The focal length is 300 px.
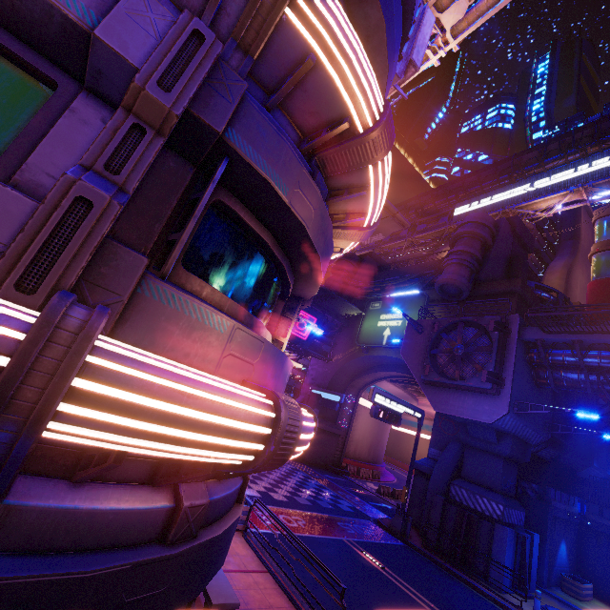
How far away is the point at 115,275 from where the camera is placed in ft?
8.19

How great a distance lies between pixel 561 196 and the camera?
39.2 meters

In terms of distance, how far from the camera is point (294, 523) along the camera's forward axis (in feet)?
46.7

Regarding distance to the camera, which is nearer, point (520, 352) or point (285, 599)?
point (285, 599)

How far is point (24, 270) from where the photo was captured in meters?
2.06

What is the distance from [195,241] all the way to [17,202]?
1826mm

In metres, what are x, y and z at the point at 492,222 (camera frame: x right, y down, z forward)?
(16.47, -7.25, 26.83)

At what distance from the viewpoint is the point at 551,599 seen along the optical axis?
1583 cm

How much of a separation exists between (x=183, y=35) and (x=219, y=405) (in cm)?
336

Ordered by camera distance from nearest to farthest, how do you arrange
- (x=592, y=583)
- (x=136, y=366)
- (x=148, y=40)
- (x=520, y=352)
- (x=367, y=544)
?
1. (x=136, y=366)
2. (x=148, y=40)
3. (x=367, y=544)
4. (x=520, y=352)
5. (x=592, y=583)

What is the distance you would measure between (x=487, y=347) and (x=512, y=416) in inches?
143

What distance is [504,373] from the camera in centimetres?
1628

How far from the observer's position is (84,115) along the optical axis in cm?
293

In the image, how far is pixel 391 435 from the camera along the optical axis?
243 feet

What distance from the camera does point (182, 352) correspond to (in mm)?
2963

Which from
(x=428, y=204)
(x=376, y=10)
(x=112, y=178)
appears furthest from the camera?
(x=428, y=204)

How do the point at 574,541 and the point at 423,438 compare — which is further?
the point at 423,438

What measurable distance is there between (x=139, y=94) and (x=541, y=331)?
1981cm

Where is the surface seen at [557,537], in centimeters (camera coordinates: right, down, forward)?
(1545, 1422, 1869)

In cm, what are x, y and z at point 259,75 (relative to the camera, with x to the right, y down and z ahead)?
(-60, -304, 404)

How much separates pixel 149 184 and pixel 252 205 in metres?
1.27

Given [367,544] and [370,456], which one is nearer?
[367,544]

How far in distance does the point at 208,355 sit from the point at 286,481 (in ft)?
70.8
